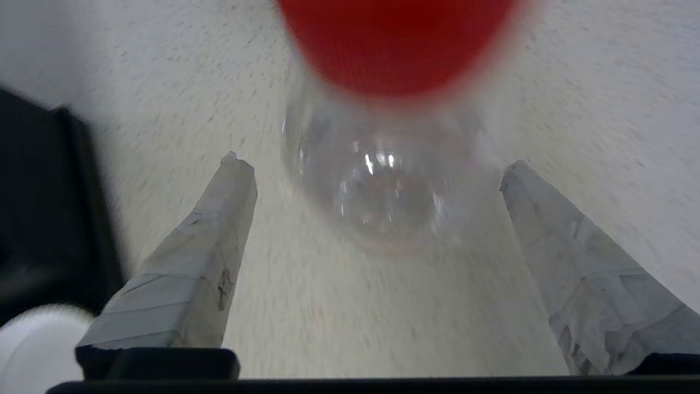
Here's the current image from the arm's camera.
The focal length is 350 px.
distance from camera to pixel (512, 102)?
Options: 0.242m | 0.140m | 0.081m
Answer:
0.242m
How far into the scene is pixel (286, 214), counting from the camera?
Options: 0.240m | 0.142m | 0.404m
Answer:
0.240m
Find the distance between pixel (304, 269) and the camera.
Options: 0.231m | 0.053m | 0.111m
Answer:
0.231m
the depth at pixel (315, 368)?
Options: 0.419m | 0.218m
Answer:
0.218m
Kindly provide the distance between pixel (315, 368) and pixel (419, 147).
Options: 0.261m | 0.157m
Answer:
0.157m
